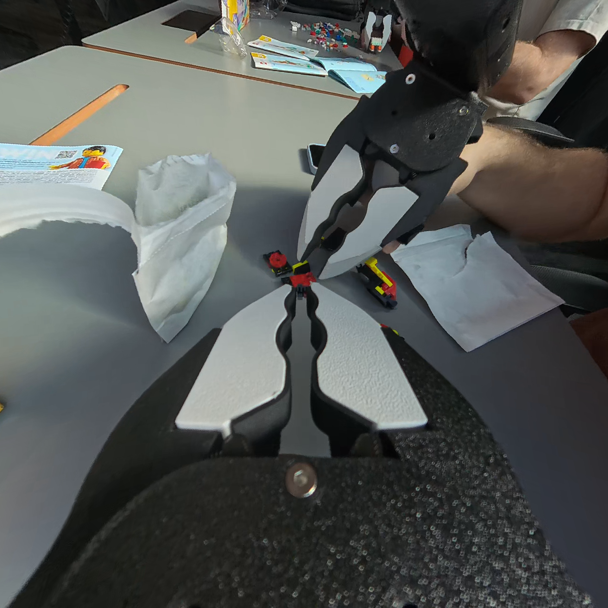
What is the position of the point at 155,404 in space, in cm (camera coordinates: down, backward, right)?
(2.7, -6.8, -4.0)

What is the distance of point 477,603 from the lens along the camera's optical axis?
3.7 centimetres

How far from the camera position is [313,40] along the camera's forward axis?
81.9 cm

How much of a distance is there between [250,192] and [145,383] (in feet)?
0.769

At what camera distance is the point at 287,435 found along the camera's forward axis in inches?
6.36

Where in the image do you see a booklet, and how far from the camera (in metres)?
(56, 164), 0.276 metres

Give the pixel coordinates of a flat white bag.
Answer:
[470,283]

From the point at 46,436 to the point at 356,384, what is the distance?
18.2 cm

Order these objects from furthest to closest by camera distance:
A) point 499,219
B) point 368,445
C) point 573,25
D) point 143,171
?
point 573,25
point 499,219
point 143,171
point 368,445

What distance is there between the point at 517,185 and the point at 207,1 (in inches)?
51.93

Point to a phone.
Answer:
(314, 158)

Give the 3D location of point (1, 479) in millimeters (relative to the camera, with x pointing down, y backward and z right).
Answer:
(90, -130, -155)

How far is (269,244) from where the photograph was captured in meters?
0.259

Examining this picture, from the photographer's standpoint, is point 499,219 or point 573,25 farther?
point 573,25

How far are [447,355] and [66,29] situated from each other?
11.056ft

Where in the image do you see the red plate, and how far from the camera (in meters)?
(301, 279), 0.230 meters

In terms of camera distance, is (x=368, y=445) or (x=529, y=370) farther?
(x=529, y=370)

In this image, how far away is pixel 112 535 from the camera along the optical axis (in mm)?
43

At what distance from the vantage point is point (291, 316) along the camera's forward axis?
11.6 centimetres

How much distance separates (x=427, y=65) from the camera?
0.160 metres

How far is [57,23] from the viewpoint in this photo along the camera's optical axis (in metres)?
2.450
